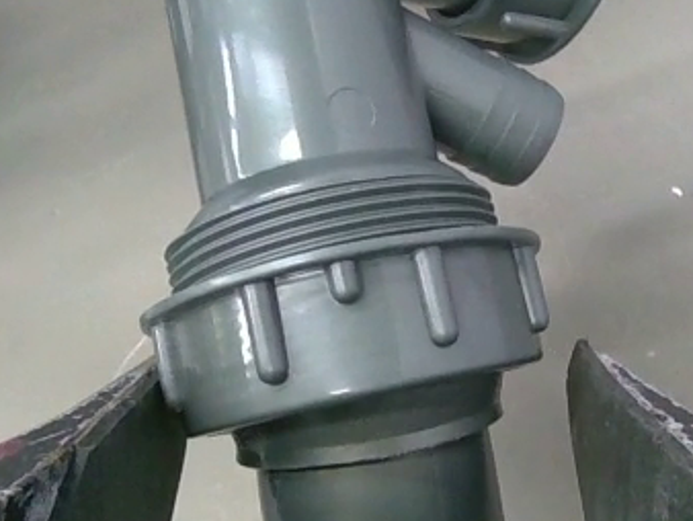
Query: Estimate the distance from the camera to pixel column 417, row 384. No need to be exact.
Result: 4 inches
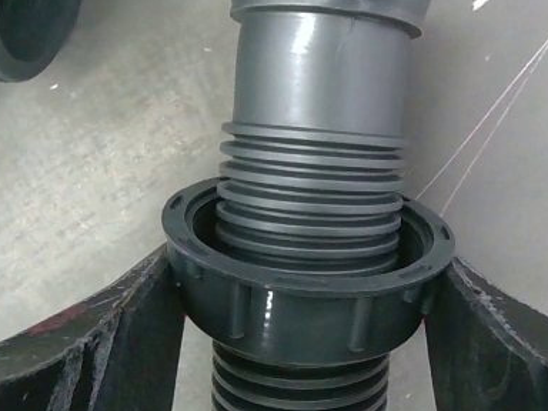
Query: Estimate the distance from the camera to pixel column 383, row 358.
A: 5 inches
B: 9 inches
Result: A
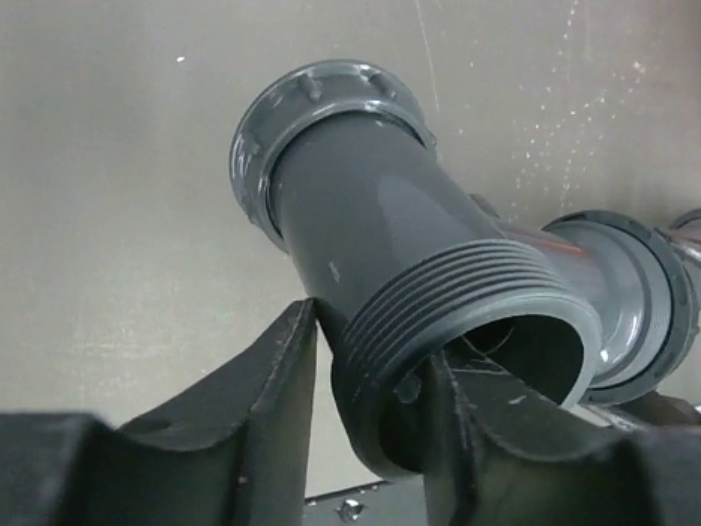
Query: Estimate the distance from the camera to pixel column 69, row 383.
A: 24 inches
B: 13 inches
Result: B
